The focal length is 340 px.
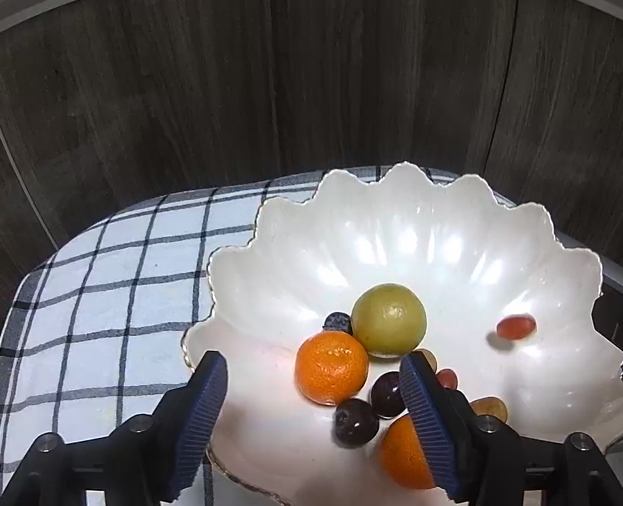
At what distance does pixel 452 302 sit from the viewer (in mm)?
253

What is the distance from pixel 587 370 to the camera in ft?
0.543

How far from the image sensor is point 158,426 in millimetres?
68

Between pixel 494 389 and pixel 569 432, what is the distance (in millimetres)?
65

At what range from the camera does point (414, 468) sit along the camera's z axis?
0.141 metres

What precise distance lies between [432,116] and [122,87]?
16.45 inches

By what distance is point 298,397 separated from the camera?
201mm

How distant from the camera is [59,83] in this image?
0.281 meters

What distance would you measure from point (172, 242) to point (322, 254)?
6.15 inches

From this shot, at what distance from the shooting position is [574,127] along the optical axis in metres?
0.303

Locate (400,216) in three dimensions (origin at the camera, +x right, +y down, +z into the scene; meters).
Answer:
(0.074, -0.031, 0.281)

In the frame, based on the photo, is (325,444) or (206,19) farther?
(206,19)

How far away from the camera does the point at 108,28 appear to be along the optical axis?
0.295 meters

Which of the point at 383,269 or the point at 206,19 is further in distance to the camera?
the point at 206,19

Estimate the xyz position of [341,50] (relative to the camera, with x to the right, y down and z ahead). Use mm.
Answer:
(44, -305, 450)

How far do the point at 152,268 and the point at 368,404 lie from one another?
22.7 centimetres

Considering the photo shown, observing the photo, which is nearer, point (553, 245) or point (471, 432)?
point (471, 432)

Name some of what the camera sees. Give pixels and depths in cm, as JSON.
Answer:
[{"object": "red grape", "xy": [515, 327], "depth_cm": 20.0}, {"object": "blueberry", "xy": [338, 322], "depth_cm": 22.9}, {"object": "checked cloth", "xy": [106, 292], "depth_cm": 27.3}, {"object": "orange", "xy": [331, 368], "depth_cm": 18.5}, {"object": "green fruit", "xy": [389, 320], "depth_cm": 19.5}, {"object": "white scalloped bowl", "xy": [430, 236], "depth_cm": 27.9}]
